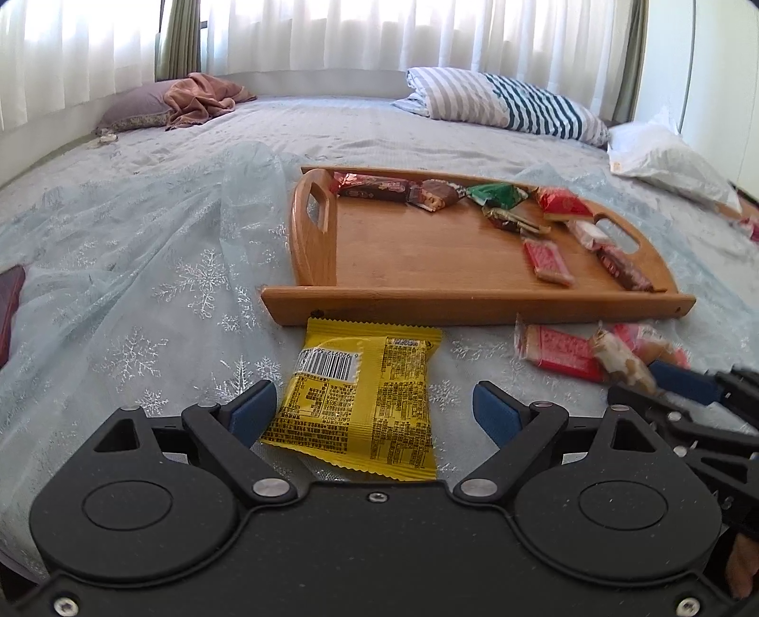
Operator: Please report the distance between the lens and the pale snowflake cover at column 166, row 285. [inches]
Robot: 8.7in
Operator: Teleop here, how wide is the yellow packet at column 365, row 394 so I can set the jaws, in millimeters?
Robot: 65mm
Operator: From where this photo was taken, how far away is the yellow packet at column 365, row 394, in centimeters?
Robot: 15.6cm
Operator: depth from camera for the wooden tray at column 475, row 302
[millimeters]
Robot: 211mm
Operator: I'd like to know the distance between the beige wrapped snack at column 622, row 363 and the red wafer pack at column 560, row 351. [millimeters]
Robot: 42mm
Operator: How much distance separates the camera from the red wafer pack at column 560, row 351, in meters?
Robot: 0.196m
